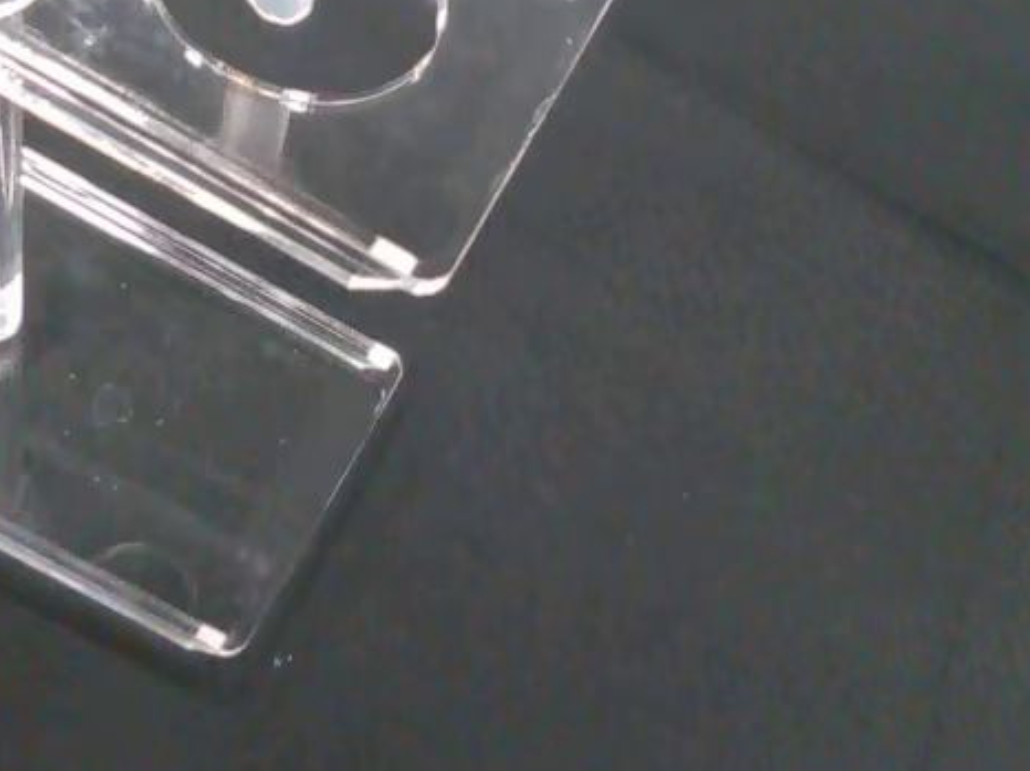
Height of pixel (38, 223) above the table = 0.000 m.
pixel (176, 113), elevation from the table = 0.186 m.
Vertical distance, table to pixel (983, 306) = 0.000 m.
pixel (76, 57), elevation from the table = 0.185 m.
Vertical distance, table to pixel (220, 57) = 0.186 m.
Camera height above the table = 0.353 m.
